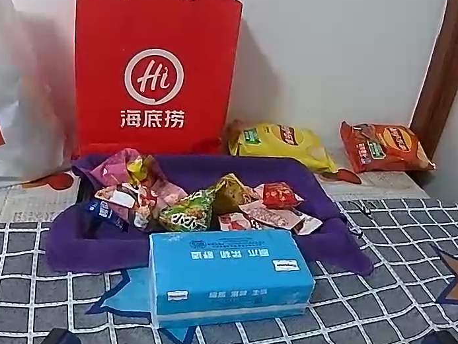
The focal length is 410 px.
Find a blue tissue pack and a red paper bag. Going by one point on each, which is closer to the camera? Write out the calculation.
Blue tissue pack: pixel (229, 278), depth ≈ 37.9 cm
Red paper bag: pixel (156, 69), depth ≈ 53.7 cm
Depths: 37.9 < 53.7
Closer: blue tissue pack
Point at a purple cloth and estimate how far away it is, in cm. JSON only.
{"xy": [324, 202], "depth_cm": 56.1}
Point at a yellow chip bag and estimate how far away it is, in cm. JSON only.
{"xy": [281, 145], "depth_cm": 68.5}
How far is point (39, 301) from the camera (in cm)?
38.0
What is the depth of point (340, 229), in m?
0.508
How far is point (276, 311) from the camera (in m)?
0.412
